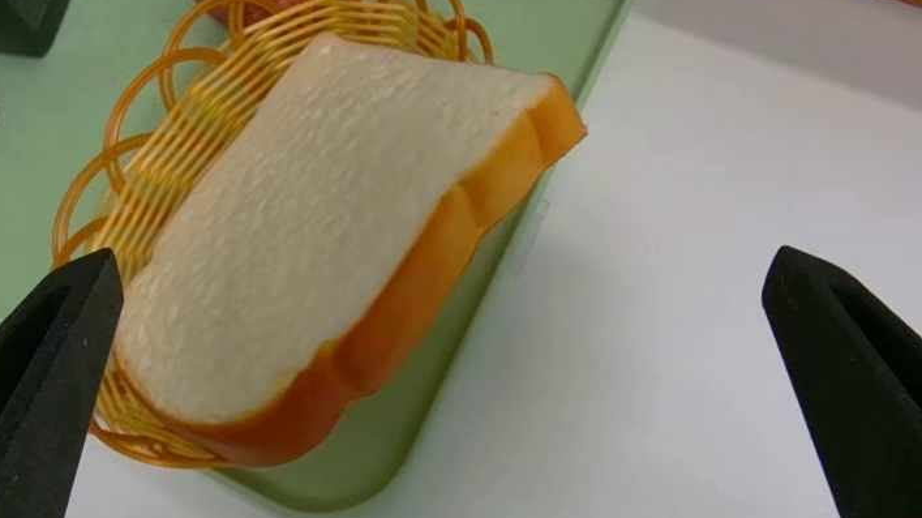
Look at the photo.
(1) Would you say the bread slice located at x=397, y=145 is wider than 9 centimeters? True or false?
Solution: True
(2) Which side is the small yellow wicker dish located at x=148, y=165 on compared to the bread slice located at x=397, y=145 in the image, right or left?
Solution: Left
